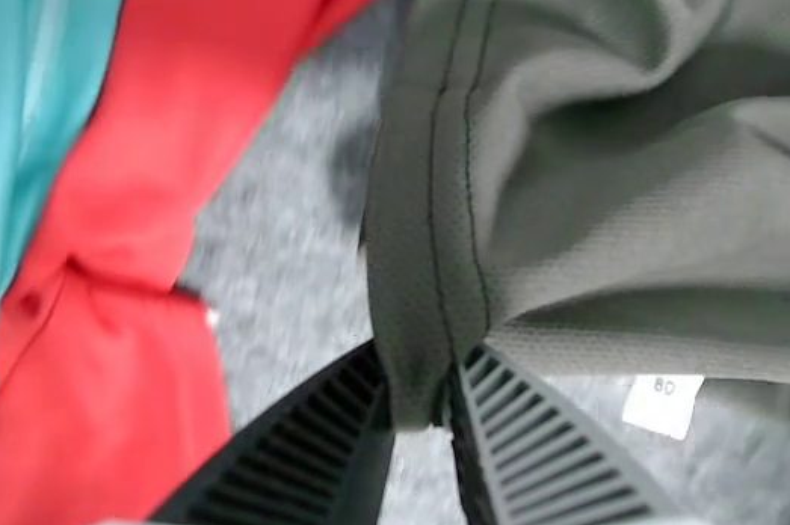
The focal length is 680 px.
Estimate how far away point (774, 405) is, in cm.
20.6
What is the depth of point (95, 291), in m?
0.188
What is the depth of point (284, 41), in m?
0.170
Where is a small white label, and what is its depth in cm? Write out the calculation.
Location: (665, 406)
Endpoints: (628, 389), (691, 409)
Span in pixels = √((691 − 628)² + (409 − 389)²) = 66 px
Real span ≈ 2.1 cm
Depth = focal length × real span / span in pixels = 680 × 2.1 / 66 = 21.6 cm
